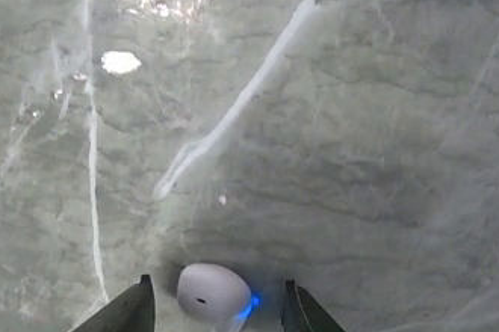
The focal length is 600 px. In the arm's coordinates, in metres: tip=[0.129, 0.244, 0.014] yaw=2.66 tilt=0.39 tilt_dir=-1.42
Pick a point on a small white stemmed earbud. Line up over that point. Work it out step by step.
Small white stemmed earbud: pixel (215, 295)
Spot straight below the gripper: (217, 294)
Error right in the picture ≈ -0.001 m
Error up in the picture ≈ 0.000 m
Picture right, in the arm's axes = (cos(yaw), sin(yaw)) = (cos(2.66), sin(2.66)) = (-0.886, 0.463)
Picture up, in the arm's axes = (-sin(yaw), cos(yaw)) = (-0.463, -0.886)
Move = error right · picture right + error up · picture up = -0.001 · (-0.886, 0.463) + 0.000 · (-0.463, -0.886) = (0.001, 0.000) m
Target = tip + move = (0.129, 0.244) + (0.001, 0.000) = (0.130, 0.244) m
Distance to move = √(0.001² + 0.000²) = 0.001 m
Lined up before moving (within 0.02 m)? 0.001 < 0.02, so yes
